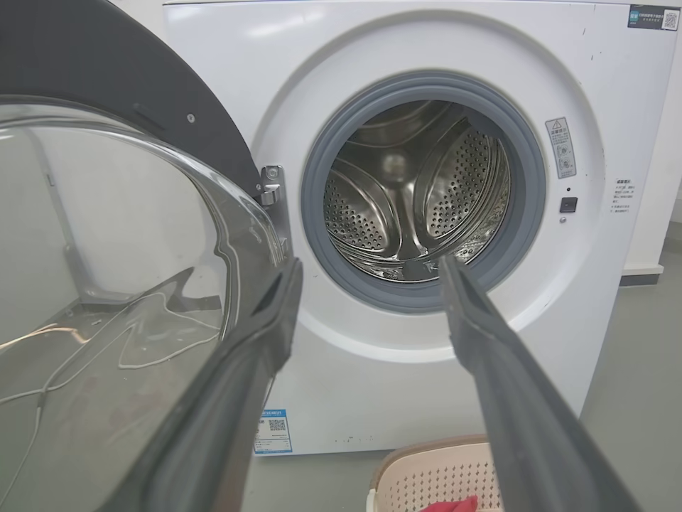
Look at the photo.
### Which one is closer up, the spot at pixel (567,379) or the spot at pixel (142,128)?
the spot at pixel (142,128)

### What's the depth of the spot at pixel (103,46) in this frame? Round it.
25 cm

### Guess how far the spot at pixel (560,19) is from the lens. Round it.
36 cm

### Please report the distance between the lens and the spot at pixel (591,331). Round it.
52 cm

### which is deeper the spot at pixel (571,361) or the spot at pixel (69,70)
the spot at pixel (571,361)

